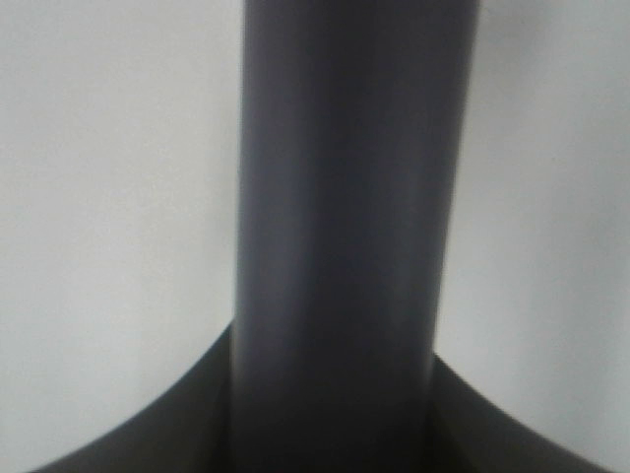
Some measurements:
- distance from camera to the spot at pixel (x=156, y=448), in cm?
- 6.5 cm.
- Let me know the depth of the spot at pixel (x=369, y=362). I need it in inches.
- 3.1 in.
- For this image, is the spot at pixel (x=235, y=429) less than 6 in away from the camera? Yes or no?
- Yes.
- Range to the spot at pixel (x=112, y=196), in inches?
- 8.1 in.
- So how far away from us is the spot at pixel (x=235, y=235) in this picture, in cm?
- 21.1 cm.
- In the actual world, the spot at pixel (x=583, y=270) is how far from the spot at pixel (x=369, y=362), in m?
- 0.179 m.
